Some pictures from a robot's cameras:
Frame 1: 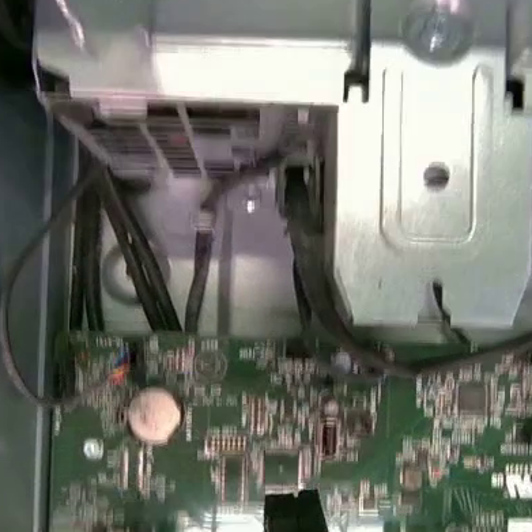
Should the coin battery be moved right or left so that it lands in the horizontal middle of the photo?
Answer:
Right.
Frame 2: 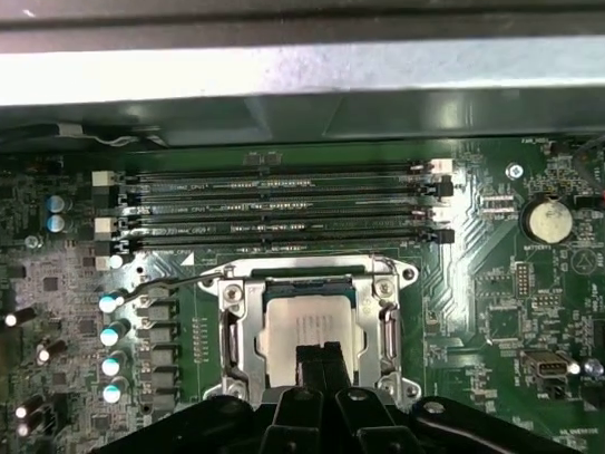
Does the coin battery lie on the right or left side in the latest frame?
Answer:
Right.
